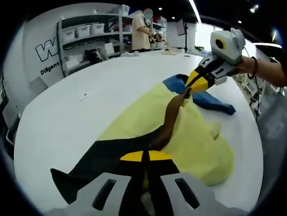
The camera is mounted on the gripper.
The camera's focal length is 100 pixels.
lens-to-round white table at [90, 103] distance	24cm.
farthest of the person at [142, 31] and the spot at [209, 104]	The person at [142, 31].
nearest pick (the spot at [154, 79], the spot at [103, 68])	The spot at [154, 79].
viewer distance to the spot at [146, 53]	120cm.
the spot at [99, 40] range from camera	197cm.
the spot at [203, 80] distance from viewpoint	17cm.
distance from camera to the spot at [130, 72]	43cm.
